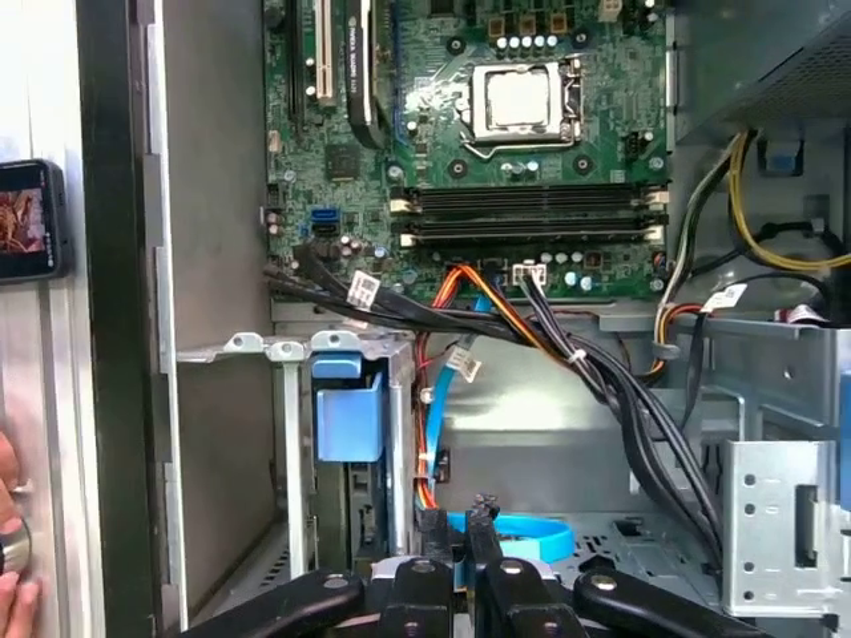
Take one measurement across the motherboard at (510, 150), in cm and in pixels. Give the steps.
True size ≈ 24.3 cm
Edges: (267, 150), (666, 150)
Size in the image = 666 − 267 = 399 px
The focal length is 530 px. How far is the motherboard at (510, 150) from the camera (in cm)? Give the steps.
Distance = focal length × true size ÷ size in the image = 530 × 24.3 ÷ 399 = 32.3 cm
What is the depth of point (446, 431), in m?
0.35
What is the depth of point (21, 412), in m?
0.37
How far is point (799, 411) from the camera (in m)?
0.19
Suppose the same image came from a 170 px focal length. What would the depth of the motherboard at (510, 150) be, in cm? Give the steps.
Distance = focal length × true size ÷ size in the image = 170 × 24.3 ÷ 399 = 10.4 cm
